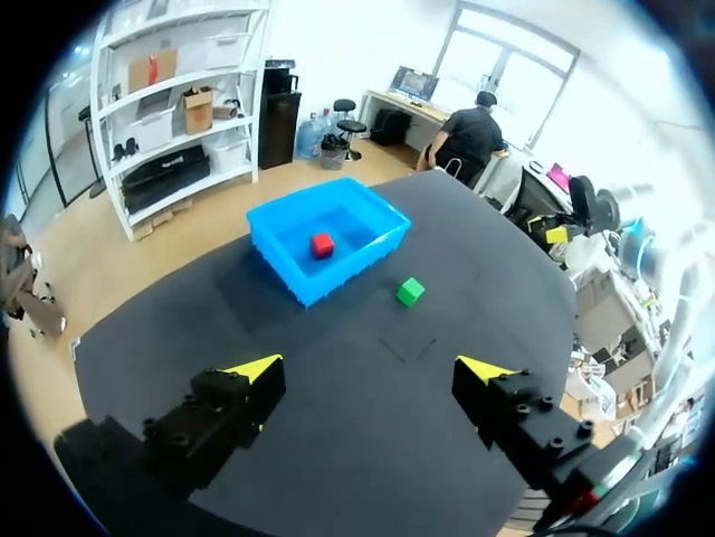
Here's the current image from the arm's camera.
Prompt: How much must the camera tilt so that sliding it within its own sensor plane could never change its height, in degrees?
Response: 42

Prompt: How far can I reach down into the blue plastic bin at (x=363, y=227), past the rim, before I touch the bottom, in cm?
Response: 7

